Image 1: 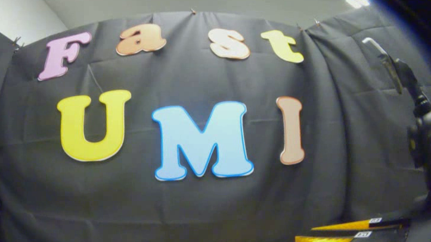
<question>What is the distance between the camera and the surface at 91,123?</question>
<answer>It's about 0.672 m away.</answer>
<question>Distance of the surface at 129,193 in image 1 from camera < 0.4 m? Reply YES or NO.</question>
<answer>NO</answer>
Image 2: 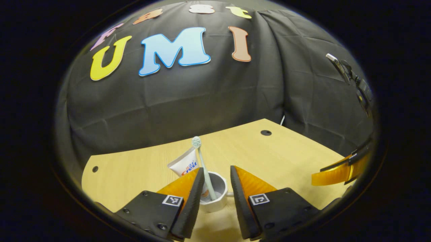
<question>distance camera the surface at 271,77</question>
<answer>The camera is 0.648 m from the surface at 271,77.</answer>
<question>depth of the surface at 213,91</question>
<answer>Somewhere near 0.583 m.</answer>
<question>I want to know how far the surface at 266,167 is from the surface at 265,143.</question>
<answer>0.149 m or so.</answer>
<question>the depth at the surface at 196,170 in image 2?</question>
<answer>Roughly 0.132 m.</answer>
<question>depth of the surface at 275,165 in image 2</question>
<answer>Roughly 0.290 m from the viewpoint.</answer>
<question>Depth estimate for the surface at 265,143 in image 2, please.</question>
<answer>It's 0.411 m away.</answer>
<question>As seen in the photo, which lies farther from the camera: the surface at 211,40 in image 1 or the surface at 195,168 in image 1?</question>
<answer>the surface at 211,40 in image 1</answer>
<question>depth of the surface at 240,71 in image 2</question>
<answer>Its depth is about 0.593 m.</answer>
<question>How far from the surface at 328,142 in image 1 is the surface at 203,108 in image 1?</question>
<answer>The distance is about 0.625 m.</answer>
